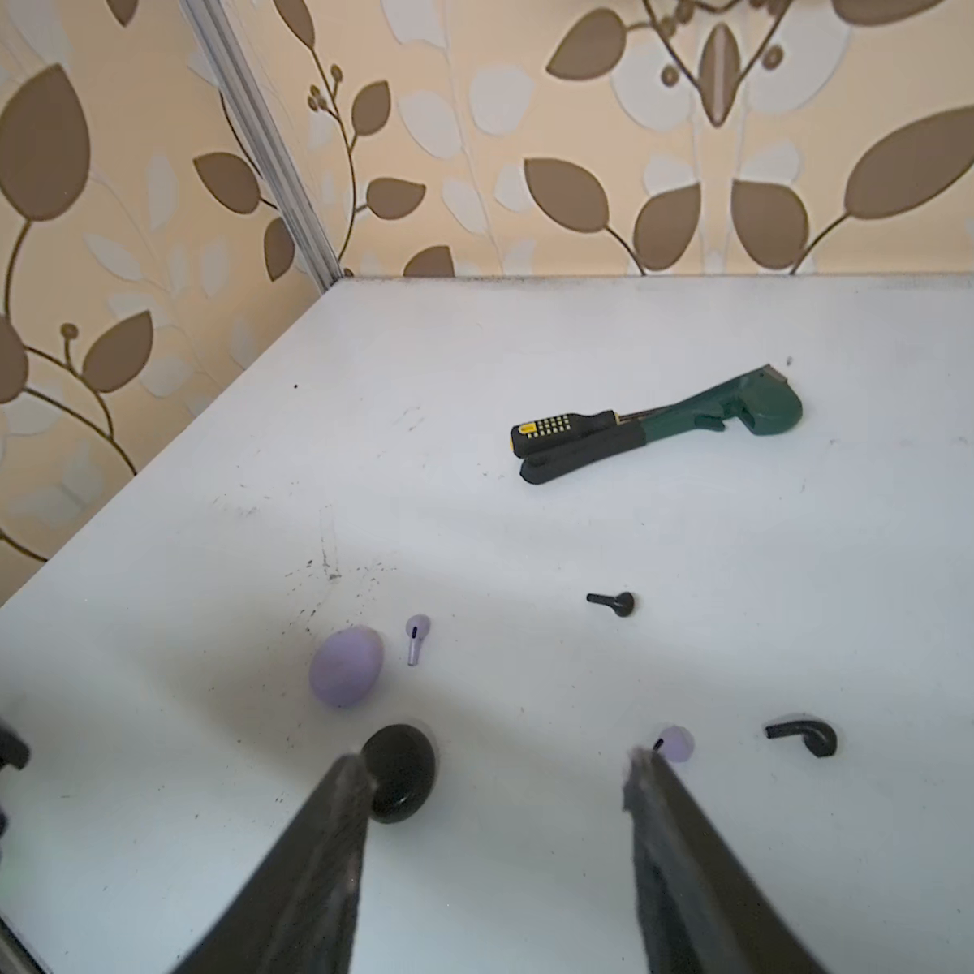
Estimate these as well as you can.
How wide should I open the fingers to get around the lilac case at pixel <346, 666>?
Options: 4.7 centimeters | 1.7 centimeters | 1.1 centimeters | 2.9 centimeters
4.7 centimeters
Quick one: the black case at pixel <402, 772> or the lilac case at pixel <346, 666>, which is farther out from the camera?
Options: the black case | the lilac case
the lilac case
